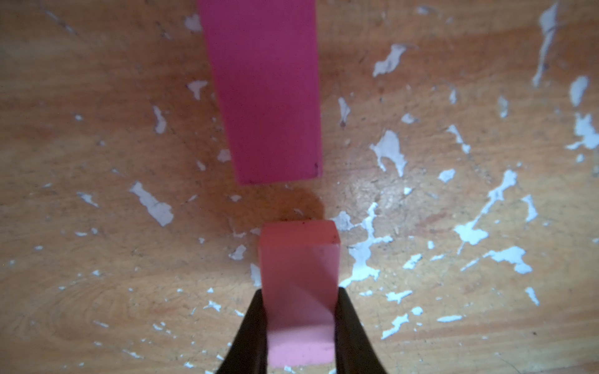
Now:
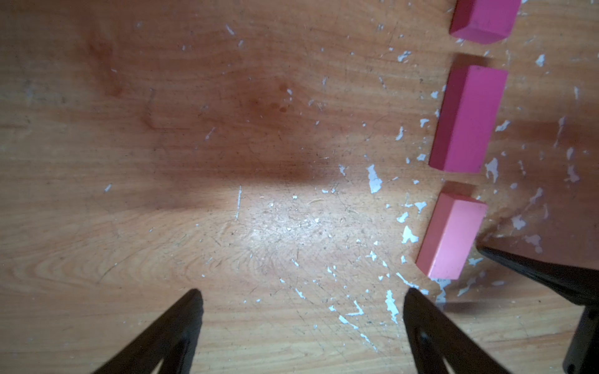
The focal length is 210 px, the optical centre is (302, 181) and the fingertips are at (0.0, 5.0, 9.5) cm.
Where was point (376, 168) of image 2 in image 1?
[146, 187]
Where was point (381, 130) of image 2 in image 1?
[118, 119]
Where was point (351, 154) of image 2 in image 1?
[88, 173]
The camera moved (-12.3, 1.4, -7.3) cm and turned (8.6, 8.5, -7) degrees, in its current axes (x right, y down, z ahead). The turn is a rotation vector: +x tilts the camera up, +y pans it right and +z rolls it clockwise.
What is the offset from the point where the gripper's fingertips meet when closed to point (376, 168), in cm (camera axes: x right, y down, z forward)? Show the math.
Match in image 1: (146, 187)
Lens distortion: small
Corrected for the turn = (146, 187) rotated by (-8.6, -8.5, 7) degrees = (88, 198)
Parallax in x = 88 − 376 = -288 px
Pixels from centre = 88 − 302 = -214 px
Depth = (focal length × move right − pixels from centre × move ahead) ÷ parallax = (210 × (-12.3) − (-214) × (-7.3)) ÷ (-288) = (-2583 − 1562.2) ÷ (-288) = -4145.2 ÷ (-288) = 14.4 cm
Right of the camera = (x − centre x) × depth ÷ focal length = (376 − 302) × 14.4 ÷ 210 = 5.1 cm
Down from the camera = (y − centre y) × depth ÷ focal length = (168 − 181) × 14.4 ÷ 210 = -0.9 cm
Offset = (right, down, depth) − fingertips = (5.1, -0.9, 14.4) − (0.0, 5.0, 9.5) = (5.1, -5.9, 4.9) cm
Is that point where the fingertips would close? no
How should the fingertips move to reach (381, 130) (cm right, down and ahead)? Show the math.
Match in image 1: (118, 119)
Lens distortion: small
Corrected for the turn = (118, 119) rotated by (-8.6, -8.5, 7) degrees = (73, 119)
Parallax in x = 73 − 381 = -308 px
Pixels from centre = 73 − 302 = -229 px
Depth = (focal length × move right − pixels from centre × move ahead) ÷ parallax = (210 × (-12.3) − (-229) × (-7.3)) ÷ (-308) = (-2583 − 1671.7) ÷ (-308) = -4254.7 ÷ (-308) = 13.8 cm
Right of the camera ≈ 5.2 cm
Down from the camera ≈ -3.1 cm
Offset = (right, down, depth) − fingertips = (5.2, -3.1, 13.8) − (0.0, 5.0, 9.5) = (5.2, -8.1, 4.3) cm
Is that point where the fingertips would close? no
